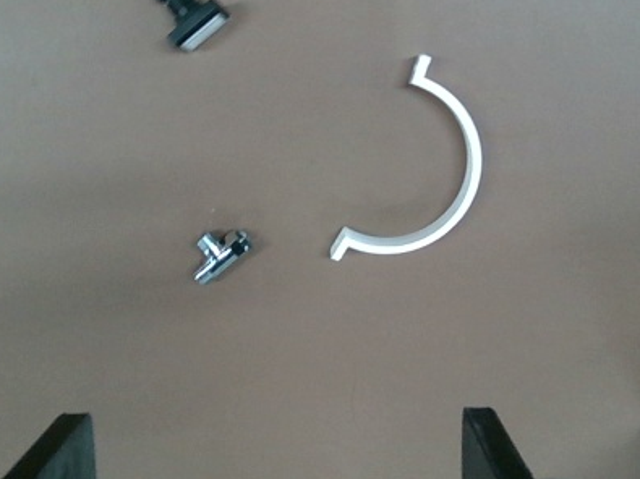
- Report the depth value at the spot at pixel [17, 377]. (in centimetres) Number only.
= 61.6
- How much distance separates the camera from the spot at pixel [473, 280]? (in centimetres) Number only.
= 58.7
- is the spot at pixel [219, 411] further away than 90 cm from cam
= no
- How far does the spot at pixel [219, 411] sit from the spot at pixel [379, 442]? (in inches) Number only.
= 6.3
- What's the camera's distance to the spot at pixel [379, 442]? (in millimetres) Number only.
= 634
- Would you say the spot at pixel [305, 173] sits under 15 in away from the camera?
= no
